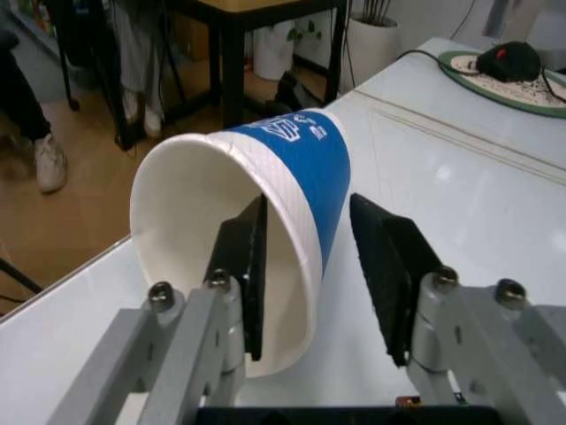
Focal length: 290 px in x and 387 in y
Work out how far the spot at <183, 84> is from the camera's viewpoint. Measure in meters. Answer: Depth: 2.15 metres.
Is the spot at <445, 200> or the spot at <188, 257> the nearer one? Answer: That would be the spot at <188, 257>.
Who's farther from the camera here, the spot at <119, 152> or the spot at <510, 156>? Answer: The spot at <119, 152>.
